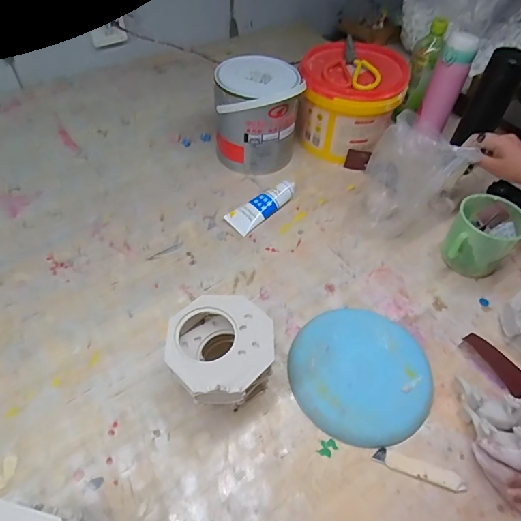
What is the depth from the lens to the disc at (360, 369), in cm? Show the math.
Edges: (288, 377), (432, 377)
True size across the view ≈ 18.9 cm
Size in the image = 432 - 288 = 144 px
Focal length ≈ 390 px
Distance = focal length · true size / size in the image = 390 · 18.9 / 144 = 51.2 cm
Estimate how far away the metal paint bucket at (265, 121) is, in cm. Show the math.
Edges: (258, 54), (258, 174)
True size across the view ≈ 23.4 cm
Size in the image = 174 - 54 = 120 px
Distance = focal length · true size / size in the image = 390 · 23.4 / 120 = 76.0 cm
